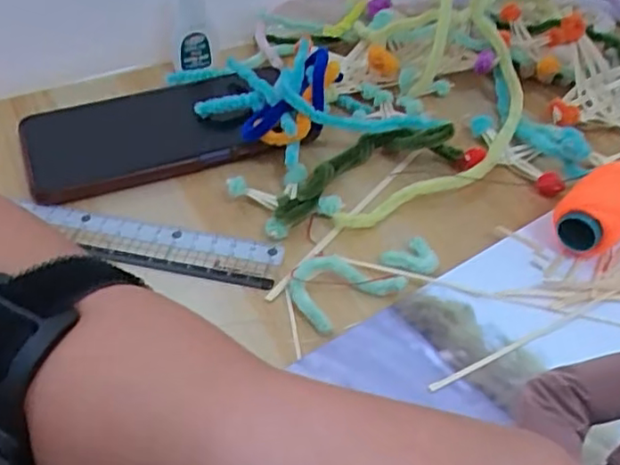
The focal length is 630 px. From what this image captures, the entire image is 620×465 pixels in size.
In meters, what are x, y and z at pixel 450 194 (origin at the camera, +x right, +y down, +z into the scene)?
(0.074, -0.020, 0.336)

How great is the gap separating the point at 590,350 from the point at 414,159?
145mm

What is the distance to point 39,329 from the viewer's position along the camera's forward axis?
18.1 centimetres

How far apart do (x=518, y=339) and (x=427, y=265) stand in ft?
0.180

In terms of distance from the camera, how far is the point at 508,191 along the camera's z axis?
344 millimetres

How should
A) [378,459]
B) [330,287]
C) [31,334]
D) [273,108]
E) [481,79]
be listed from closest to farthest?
[378,459]
[31,334]
[330,287]
[273,108]
[481,79]

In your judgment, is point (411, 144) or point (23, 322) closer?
point (23, 322)

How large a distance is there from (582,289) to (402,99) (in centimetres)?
16.8

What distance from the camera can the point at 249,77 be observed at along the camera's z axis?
1.262ft

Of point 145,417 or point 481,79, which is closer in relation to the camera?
point 145,417

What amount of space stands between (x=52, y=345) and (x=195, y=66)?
28.4cm

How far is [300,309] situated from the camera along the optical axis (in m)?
0.275

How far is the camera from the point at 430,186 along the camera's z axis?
0.332m

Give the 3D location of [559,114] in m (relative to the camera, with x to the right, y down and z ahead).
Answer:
(0.146, -0.069, 0.374)

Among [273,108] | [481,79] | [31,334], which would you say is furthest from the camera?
[481,79]

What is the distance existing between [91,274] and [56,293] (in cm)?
1.3

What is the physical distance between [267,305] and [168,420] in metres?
0.124

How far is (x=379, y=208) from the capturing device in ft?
1.082

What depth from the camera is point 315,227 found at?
32.0 cm

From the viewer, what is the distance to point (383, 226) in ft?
1.074

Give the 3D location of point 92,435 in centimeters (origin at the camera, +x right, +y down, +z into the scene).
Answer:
(-6.0, 5.6, 17.0)

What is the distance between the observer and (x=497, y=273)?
0.294m
